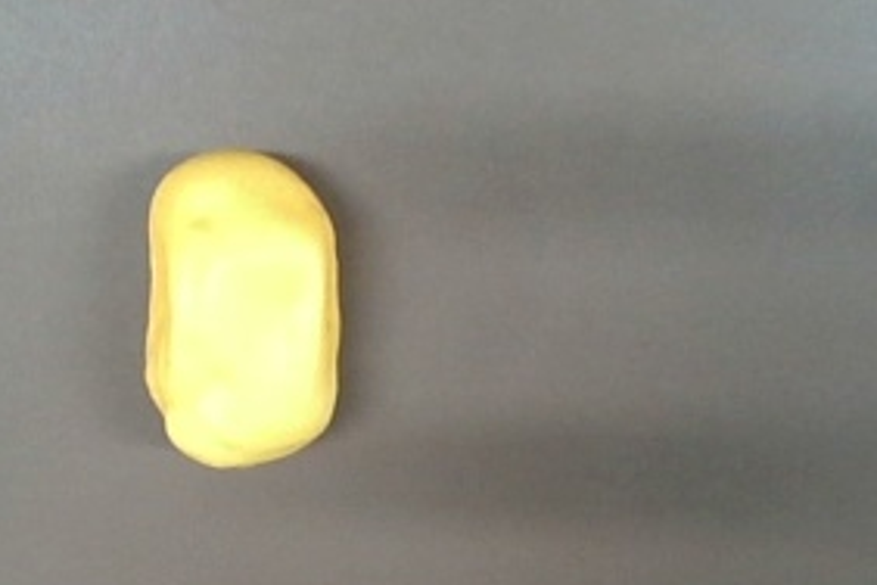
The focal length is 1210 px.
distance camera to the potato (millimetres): 317
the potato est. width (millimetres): 52
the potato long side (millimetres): 88
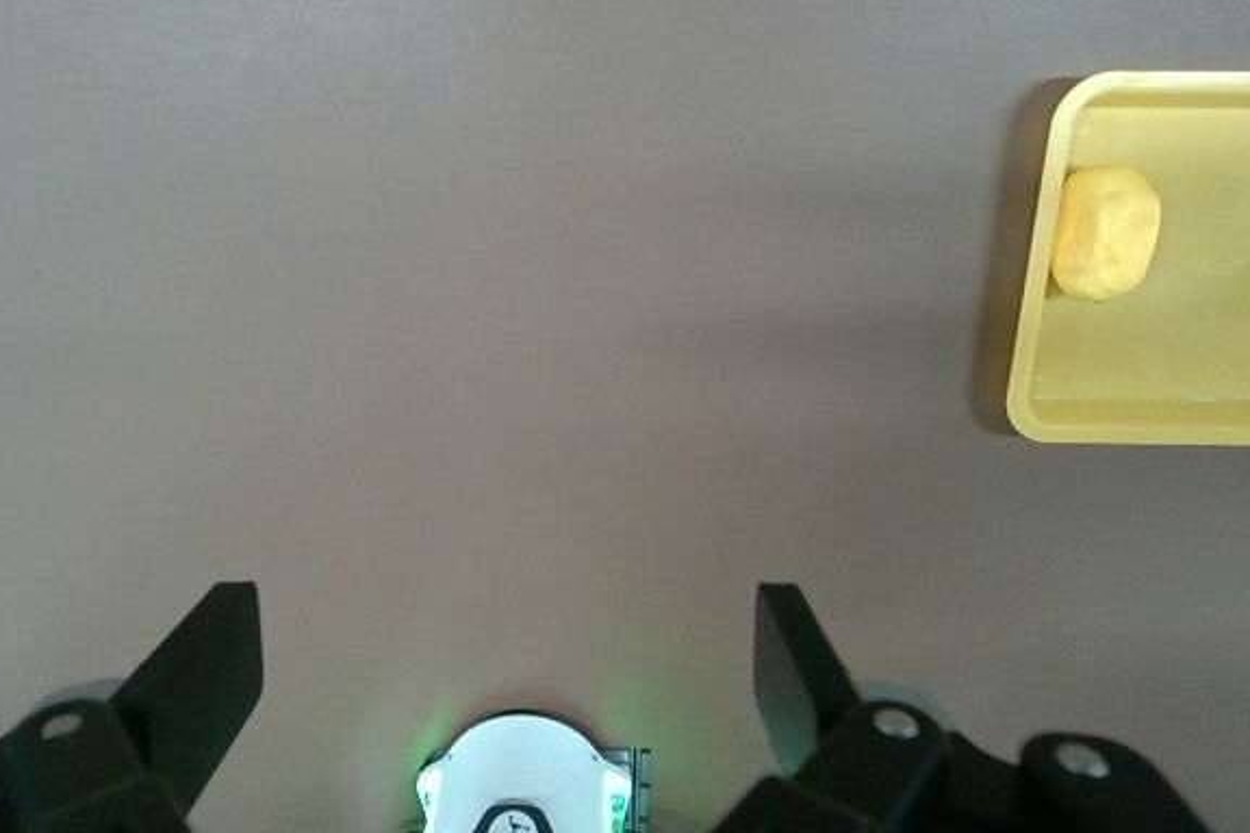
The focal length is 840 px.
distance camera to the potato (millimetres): 537
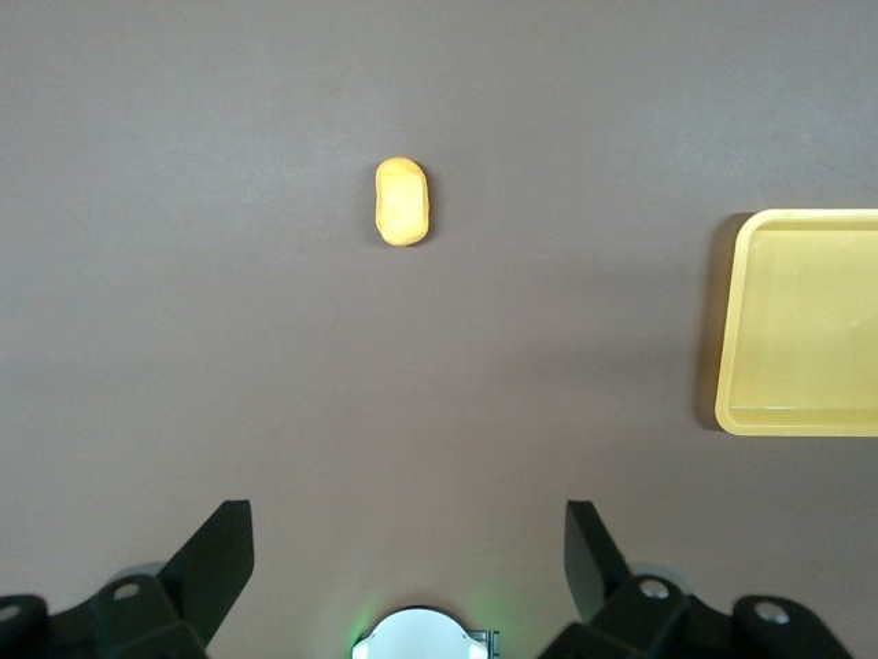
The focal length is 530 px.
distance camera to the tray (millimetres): 595
